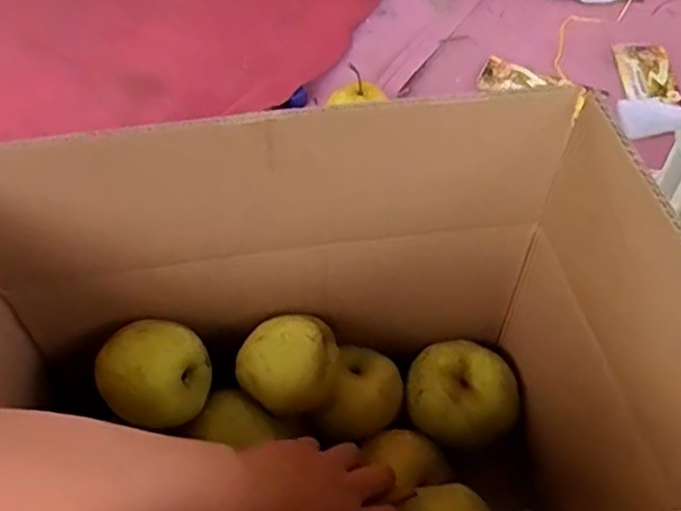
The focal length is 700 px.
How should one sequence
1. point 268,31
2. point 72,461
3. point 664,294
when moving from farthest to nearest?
point 268,31 > point 664,294 > point 72,461

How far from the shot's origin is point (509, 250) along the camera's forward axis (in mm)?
536

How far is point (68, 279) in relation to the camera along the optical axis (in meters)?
0.48

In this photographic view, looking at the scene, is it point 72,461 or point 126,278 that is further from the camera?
point 126,278

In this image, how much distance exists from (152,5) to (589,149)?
2.592 ft

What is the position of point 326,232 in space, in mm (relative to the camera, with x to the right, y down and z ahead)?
(-10, -17, 510)

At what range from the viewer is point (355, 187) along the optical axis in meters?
0.48

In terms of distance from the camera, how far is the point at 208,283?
1.698ft

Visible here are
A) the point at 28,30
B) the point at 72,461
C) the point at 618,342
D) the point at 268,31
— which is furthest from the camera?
the point at 268,31

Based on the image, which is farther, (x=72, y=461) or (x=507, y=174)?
(x=507, y=174)

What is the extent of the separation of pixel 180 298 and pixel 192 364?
0.05 m

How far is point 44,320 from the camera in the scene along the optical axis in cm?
50.7

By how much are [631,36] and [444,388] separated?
72.7cm

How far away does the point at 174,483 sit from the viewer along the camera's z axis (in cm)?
32.7

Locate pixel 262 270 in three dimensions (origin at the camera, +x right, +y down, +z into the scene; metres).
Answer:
(-0.058, 0.011, 0.522)

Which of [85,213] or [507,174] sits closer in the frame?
[85,213]

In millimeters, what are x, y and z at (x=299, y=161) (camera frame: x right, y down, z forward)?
(-27, -61, 451)

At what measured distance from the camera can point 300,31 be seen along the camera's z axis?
1024 mm

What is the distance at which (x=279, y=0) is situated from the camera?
106.0 cm

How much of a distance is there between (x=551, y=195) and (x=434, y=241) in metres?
0.09

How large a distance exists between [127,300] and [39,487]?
0.26 meters

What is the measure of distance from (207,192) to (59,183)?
0.292 feet

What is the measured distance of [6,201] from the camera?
0.41 metres
